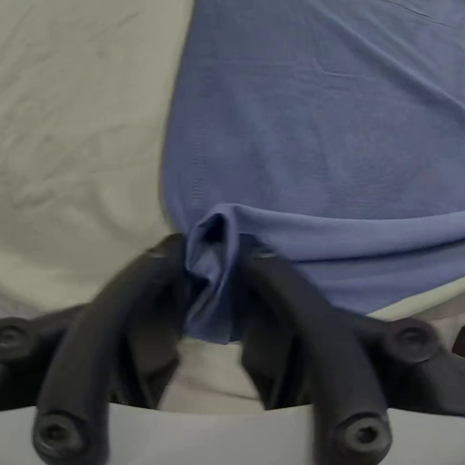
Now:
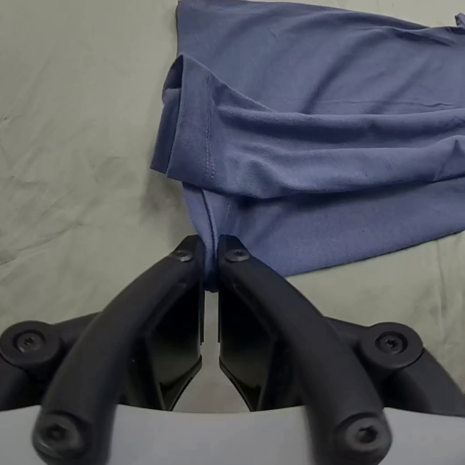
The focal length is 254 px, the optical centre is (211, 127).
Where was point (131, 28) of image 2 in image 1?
out of view
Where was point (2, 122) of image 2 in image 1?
out of view
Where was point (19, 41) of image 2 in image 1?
out of view
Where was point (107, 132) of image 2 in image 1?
out of view
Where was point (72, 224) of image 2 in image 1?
[117, 31]
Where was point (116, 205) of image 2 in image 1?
[158, 18]
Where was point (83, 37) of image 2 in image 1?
out of view
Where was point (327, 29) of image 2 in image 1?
out of view
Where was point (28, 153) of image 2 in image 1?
out of view
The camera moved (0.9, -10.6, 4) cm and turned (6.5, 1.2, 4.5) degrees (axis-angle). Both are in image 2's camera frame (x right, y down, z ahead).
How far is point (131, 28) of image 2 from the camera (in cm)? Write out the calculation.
Match in image 1: out of view, so can't triangulate
Estimated depth: about 25.1 cm
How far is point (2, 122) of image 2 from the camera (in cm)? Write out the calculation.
Match in image 1: out of view, so can't triangulate
Estimated depth: about 17.9 cm
